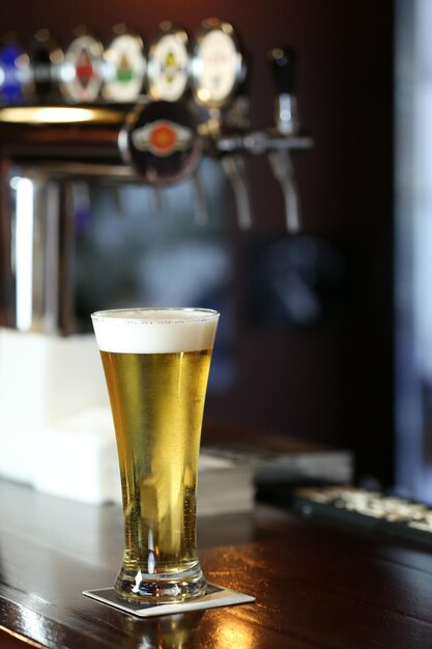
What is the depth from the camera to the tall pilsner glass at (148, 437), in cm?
108.7
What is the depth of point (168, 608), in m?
1.094
